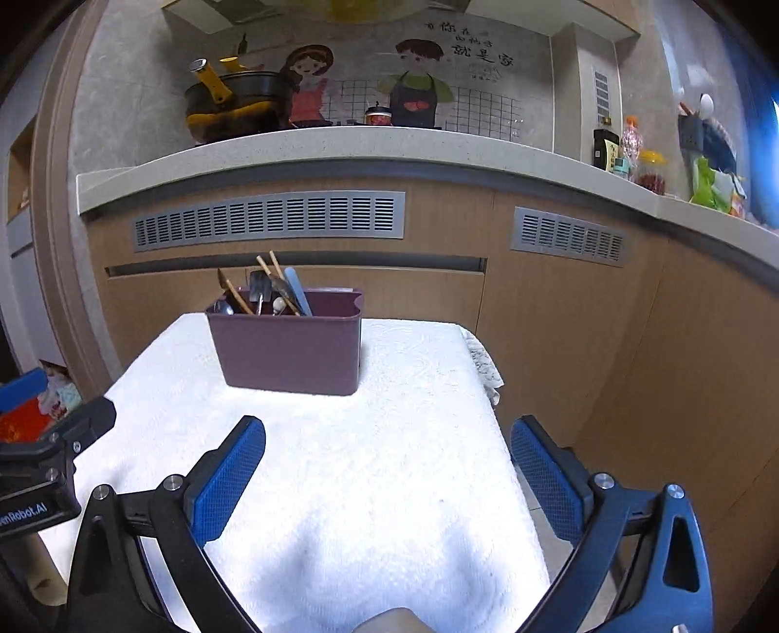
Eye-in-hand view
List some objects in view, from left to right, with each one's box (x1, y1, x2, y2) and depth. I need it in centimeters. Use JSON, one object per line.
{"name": "black wok", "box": [185, 71, 298, 143], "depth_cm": 50.5}
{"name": "purple plastic bin", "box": [206, 290, 363, 395], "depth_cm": 32.2}
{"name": "metal spoon", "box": [212, 298, 235, 315], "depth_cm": 33.2}
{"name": "blue-handled utensil", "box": [284, 267, 313, 316], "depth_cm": 35.4}
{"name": "red jar", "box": [365, 102, 392, 126], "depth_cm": 75.6}
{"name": "dark sauce bottle", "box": [593, 117, 620, 171], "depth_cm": 59.0}

